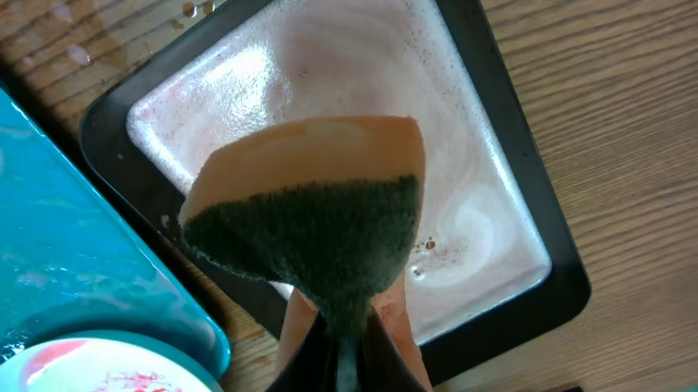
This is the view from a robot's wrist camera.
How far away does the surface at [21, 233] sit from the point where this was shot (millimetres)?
About 216 mm
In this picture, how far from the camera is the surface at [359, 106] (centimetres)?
About 20.1 cm
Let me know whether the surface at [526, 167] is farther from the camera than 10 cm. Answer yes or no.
Yes
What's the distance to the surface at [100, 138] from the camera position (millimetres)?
About 168 mm
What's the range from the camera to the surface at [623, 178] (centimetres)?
About 24.2 cm
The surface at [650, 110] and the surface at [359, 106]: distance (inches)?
About 7.4 in
